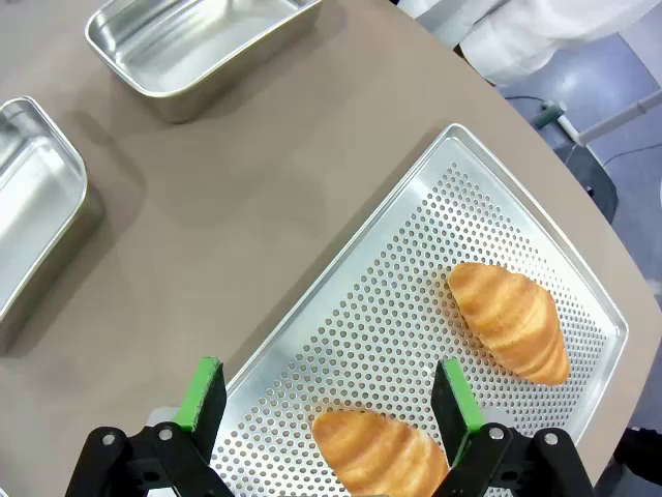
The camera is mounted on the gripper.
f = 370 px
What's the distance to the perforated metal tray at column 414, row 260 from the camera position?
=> 28.4 centimetres
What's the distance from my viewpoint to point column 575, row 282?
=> 31.8 centimetres
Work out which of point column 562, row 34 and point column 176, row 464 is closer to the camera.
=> Point column 176, row 464
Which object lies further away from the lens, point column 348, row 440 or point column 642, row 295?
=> Point column 642, row 295
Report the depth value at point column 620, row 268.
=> 34.1 centimetres
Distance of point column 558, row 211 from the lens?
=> 32.8 centimetres
